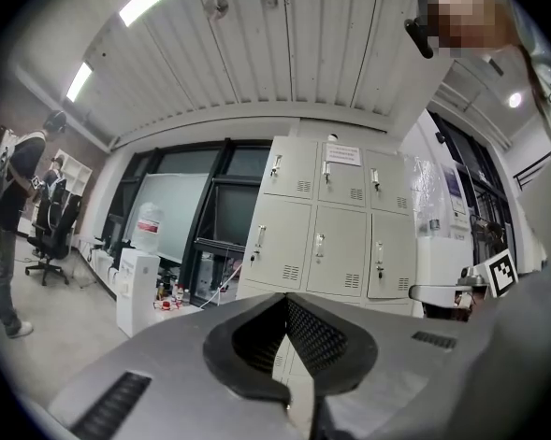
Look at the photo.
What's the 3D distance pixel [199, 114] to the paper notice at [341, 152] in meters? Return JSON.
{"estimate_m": 2.17}
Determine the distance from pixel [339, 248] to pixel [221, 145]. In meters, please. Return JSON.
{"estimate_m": 2.21}
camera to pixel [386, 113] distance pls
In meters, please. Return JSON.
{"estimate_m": 1.21}
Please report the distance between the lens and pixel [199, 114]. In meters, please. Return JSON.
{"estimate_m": 1.72}
